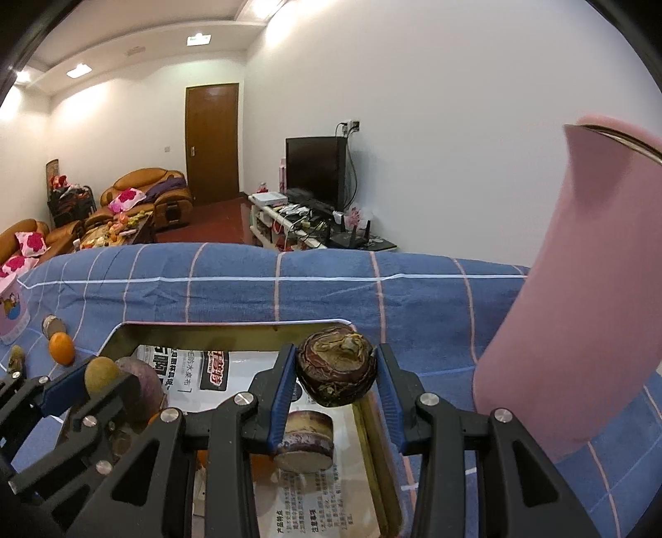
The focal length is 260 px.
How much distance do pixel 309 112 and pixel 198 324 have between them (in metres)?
2.113

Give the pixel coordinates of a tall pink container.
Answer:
(579, 311)

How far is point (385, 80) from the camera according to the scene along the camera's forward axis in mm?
1014

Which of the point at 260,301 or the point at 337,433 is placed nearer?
the point at 337,433

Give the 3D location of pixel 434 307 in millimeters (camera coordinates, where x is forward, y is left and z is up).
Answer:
(216, -91, -20)

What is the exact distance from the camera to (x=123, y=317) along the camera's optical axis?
0.672 ft

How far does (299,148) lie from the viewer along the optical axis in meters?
1.649

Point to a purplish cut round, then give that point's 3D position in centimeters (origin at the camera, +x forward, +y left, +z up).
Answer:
(304, 440), at (11.4, 1.5, -8.1)

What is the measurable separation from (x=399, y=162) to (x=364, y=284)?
114.9cm

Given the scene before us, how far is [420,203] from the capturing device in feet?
3.656

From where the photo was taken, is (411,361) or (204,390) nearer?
(204,390)

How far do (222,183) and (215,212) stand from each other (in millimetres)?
824

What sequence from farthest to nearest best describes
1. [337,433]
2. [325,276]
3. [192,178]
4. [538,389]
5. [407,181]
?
[192,178]
[407,181]
[325,276]
[337,433]
[538,389]

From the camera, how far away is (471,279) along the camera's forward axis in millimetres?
226

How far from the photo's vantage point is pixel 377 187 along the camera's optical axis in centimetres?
133.2

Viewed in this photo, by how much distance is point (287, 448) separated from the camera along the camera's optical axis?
11.0 centimetres

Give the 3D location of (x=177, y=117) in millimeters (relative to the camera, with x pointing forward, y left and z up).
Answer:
(2796, 2451, 2634)

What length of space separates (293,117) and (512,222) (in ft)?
6.741

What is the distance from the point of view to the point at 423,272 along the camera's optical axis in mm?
228
